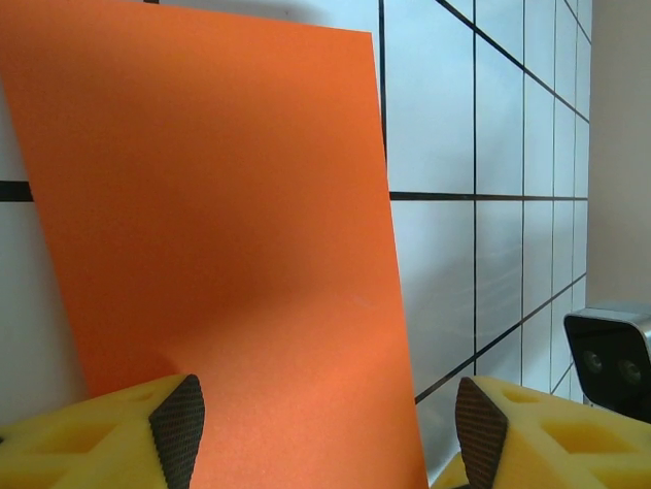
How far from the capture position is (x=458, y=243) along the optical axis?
234 mm

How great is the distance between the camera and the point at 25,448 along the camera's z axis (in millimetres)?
62

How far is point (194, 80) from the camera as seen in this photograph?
97mm

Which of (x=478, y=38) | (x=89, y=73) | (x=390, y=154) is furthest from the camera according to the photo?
(x=478, y=38)

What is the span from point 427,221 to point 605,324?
3.41 inches

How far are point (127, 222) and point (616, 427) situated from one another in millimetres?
100

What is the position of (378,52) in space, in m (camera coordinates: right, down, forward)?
(0.022, -0.080, 0.169)

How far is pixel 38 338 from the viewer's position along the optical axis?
8.1 cm

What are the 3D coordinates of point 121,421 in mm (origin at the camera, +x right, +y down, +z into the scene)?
(-36, 31, 70)

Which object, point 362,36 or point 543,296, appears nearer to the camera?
point 362,36

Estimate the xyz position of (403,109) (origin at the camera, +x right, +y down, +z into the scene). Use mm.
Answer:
(35, -61, 183)

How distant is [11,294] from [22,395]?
0.067ft

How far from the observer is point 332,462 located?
0.127 m

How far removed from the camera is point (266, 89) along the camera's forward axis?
111 millimetres

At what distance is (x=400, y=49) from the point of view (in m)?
0.180

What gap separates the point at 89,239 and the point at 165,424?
0.040 meters

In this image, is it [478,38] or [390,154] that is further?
[478,38]

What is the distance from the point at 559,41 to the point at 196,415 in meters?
0.471

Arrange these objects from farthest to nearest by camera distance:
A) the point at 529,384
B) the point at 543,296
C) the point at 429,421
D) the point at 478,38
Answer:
the point at 543,296 → the point at 529,384 → the point at 478,38 → the point at 429,421

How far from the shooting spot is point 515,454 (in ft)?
0.222

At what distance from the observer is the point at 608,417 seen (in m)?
0.071

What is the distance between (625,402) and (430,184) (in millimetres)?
125

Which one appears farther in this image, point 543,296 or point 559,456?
point 543,296
